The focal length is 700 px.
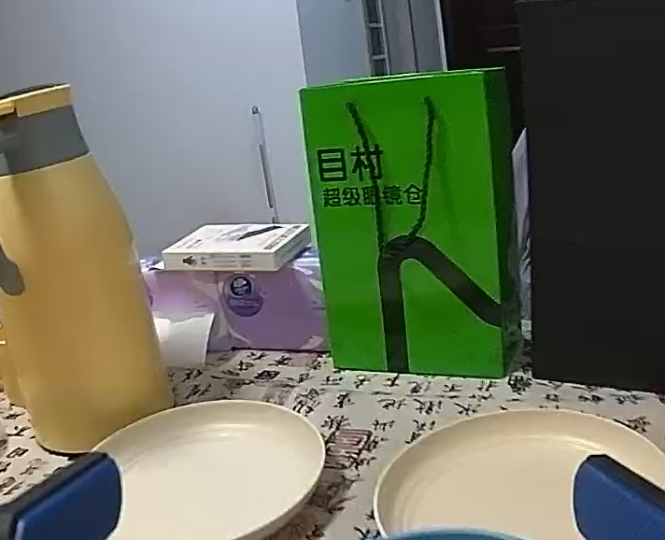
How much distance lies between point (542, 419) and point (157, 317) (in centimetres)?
45.0

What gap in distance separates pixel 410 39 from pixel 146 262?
13.413 ft

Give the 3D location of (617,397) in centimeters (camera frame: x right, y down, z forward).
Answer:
(24.9, 11.0, 56.5)

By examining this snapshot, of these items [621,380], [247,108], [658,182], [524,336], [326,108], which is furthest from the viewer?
[247,108]

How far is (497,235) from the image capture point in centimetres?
60.7

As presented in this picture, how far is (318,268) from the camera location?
2.373 ft

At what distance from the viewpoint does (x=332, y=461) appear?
551 millimetres

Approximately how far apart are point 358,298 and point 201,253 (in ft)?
0.601

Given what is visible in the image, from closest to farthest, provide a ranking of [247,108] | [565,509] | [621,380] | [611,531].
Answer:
1. [611,531]
2. [565,509]
3. [621,380]
4. [247,108]

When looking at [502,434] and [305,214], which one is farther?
[305,214]

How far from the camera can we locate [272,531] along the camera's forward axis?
1.461ft

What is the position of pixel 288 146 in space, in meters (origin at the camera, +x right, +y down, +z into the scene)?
(-0.202, -0.561, 3.121)

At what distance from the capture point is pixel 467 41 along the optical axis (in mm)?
4927

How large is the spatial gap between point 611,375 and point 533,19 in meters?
0.320

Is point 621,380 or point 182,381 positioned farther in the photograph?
point 182,381

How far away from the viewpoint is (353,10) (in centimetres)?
352.8

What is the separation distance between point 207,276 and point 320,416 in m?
0.226

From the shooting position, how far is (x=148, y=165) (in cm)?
341.4

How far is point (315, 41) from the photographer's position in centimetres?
308.6

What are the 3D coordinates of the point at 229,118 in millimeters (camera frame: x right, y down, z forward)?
(-482, -708, 3172)

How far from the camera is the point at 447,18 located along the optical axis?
16.101 feet

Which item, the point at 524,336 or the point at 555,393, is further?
the point at 524,336

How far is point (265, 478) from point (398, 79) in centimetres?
35.8
